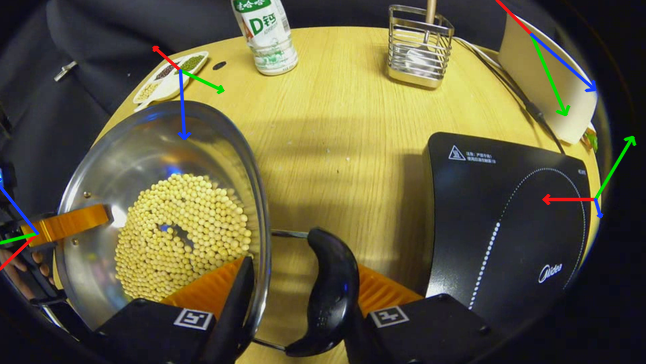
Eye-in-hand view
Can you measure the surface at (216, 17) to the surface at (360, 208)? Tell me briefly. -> Around 64.0 cm.
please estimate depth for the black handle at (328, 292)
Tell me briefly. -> 9.4 cm or so.
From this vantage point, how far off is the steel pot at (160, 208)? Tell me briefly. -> The steel pot at (160, 208) sits about 17.0 cm away.
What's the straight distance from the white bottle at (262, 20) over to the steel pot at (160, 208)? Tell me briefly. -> They're about 27.7 cm apart.
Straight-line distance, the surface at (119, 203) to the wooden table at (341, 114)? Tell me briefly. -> Estimated: 28.2 cm.
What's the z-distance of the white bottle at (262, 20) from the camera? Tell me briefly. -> Around 18.7 cm.
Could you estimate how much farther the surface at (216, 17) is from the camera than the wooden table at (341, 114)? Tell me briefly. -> It's 13.9 cm farther away.
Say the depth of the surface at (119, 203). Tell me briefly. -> Approximately 16.2 cm.
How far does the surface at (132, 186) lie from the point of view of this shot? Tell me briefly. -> Maybe 16.9 cm.
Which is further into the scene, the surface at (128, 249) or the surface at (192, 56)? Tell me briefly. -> The farther one is the surface at (192, 56).
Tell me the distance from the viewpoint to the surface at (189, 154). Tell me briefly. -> It's roughly 17.2 cm from the lens.
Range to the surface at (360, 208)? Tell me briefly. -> The depth is 17.5 cm.
